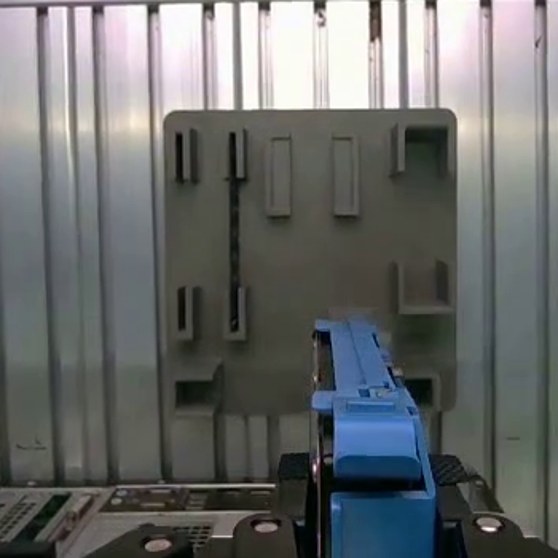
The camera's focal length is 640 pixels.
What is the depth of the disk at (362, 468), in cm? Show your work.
True span ≈ 2.6 cm
Edges: (311, 471), (429, 465)
Span in pixels = sqrt((429 - 311)^2 + (471 - 465)^2) = 118 px
Distance from the camera = focal length * true span / span in pixels = 640 * 2.6 / 118 = 14.1 cm
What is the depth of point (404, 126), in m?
0.411
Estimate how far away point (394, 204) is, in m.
0.449
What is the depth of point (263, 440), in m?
0.464
